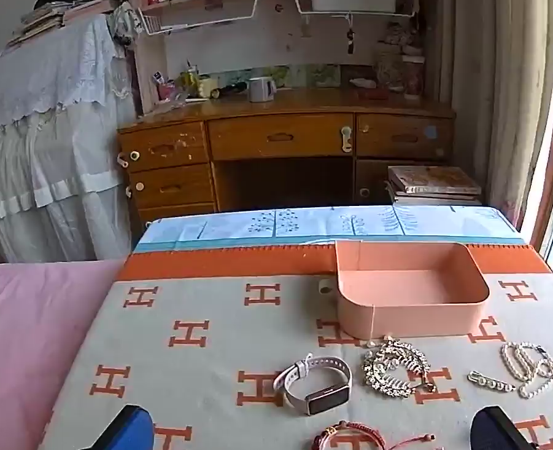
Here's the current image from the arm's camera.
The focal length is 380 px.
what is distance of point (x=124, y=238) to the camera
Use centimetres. Around 149.7 cm
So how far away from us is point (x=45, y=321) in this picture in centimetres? Around 68.7 cm
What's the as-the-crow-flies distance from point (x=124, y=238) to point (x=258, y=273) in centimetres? Around 113.2 cm
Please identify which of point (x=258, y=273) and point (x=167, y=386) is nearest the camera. Point (x=167, y=386)
